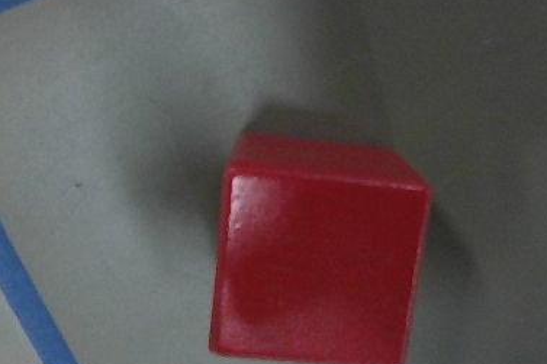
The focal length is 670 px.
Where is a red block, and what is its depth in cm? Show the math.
Position in the image: (321, 219)
Opposite edges: (219, 241), (418, 264)
Span in the image = sqrt((418 - 219)^2 + (264 - 241)^2) = 200 px
True span ≈ 4.7 cm
Distance from the camera = focal length * true span / span in the image = 670 * 4.7 / 200 = 15.7 cm
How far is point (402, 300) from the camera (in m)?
0.162
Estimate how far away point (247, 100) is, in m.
0.199
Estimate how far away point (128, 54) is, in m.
0.193
